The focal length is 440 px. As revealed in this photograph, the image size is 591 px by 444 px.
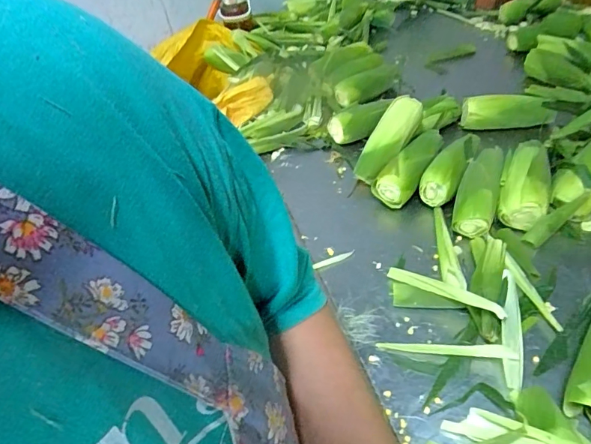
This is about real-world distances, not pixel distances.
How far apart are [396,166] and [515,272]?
1.026 ft

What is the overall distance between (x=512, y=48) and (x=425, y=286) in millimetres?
889

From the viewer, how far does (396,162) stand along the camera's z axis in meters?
0.858

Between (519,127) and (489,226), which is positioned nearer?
(489,226)

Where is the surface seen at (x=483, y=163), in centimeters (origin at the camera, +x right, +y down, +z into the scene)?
(33.8, -10.5, 75.9)

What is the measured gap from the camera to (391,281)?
0.686 metres

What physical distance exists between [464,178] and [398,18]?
3.686 ft

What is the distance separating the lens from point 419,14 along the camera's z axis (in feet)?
5.611

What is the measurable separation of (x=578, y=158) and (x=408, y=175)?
0.295 meters

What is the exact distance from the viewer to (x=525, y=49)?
1172 millimetres

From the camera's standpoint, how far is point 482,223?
0.696 metres

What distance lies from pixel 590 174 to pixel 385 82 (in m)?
0.714

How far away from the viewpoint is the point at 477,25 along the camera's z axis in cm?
138.5

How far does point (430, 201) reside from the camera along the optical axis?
78.4 centimetres

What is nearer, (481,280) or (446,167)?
(481,280)

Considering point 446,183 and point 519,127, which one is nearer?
point 446,183

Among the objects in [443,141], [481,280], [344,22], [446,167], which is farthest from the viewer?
[344,22]

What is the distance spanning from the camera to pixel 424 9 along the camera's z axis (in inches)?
64.06

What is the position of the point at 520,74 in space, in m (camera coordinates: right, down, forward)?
(0.635, -0.413, 1.186)

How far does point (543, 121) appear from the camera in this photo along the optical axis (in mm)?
890

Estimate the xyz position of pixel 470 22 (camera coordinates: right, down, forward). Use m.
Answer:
(0.584, -0.662, 1.415)

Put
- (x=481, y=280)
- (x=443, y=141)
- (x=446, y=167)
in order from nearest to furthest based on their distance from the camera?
(x=481, y=280) < (x=446, y=167) < (x=443, y=141)

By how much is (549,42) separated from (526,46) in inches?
4.15
